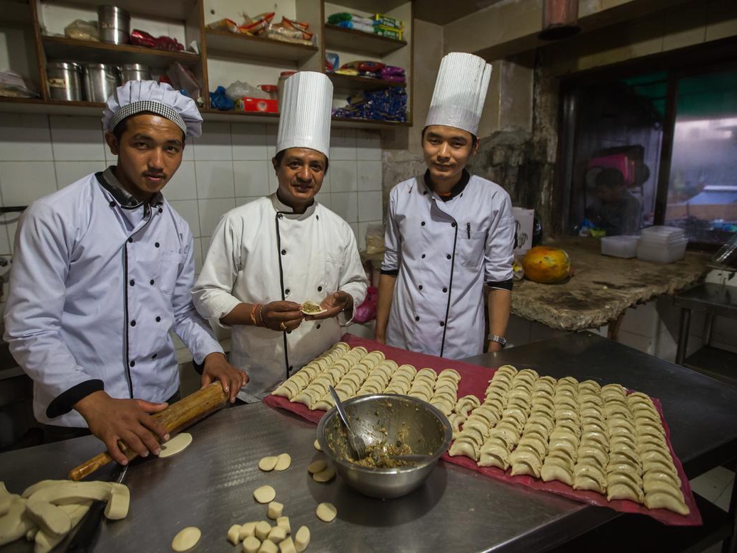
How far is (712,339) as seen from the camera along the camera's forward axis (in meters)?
3.42

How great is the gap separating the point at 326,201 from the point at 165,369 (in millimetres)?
2420

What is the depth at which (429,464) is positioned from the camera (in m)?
1.02

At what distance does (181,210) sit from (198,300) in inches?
64.2

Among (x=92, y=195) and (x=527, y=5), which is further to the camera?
(x=527, y=5)

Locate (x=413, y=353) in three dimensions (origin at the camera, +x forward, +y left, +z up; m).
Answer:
(1.85, -0.19, -0.32)

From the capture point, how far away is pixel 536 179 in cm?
435

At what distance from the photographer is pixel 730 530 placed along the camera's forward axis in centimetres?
165

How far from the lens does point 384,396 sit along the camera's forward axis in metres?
1.29

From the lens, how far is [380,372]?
1.68 m

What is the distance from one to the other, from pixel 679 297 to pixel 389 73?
269 cm

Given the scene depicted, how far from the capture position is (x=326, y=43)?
3648mm

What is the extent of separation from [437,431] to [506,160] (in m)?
3.52

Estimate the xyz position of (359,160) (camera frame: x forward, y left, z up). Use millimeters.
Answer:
(3992, 84, 1042)

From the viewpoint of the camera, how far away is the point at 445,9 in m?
3.77

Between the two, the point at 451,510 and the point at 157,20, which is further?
the point at 157,20

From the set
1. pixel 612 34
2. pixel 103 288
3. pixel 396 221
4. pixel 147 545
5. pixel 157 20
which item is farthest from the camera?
pixel 612 34

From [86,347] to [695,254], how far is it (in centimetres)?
421

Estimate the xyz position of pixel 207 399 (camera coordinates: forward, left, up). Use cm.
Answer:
(136, 50, -38)

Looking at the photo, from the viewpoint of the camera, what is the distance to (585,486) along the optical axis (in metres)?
1.08

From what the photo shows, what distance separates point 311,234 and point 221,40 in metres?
1.81

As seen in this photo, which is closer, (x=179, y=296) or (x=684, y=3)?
(x=179, y=296)

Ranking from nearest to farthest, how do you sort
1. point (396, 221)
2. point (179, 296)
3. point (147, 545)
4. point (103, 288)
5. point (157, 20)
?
1. point (147, 545)
2. point (103, 288)
3. point (179, 296)
4. point (396, 221)
5. point (157, 20)
